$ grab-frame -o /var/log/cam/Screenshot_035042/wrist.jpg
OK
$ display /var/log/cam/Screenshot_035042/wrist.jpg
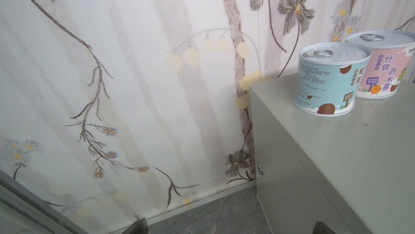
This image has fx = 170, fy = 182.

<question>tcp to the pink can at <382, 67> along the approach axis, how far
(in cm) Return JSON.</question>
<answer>{"answer_cm": 15.0}</answer>
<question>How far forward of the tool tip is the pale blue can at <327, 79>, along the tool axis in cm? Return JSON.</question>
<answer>{"answer_cm": 12.8}</answer>
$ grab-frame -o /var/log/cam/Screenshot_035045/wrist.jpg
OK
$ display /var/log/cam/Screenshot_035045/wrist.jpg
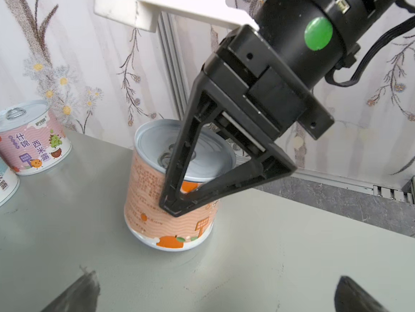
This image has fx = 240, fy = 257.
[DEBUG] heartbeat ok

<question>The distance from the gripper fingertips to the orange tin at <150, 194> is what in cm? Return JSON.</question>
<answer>{"answer_cm": 7.5}</answer>
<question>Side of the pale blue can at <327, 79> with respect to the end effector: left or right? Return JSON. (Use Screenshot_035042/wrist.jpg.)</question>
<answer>{"answer": "right"}</answer>
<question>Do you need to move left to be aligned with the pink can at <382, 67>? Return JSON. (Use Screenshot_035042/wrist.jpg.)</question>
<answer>{"answer": false}</answer>
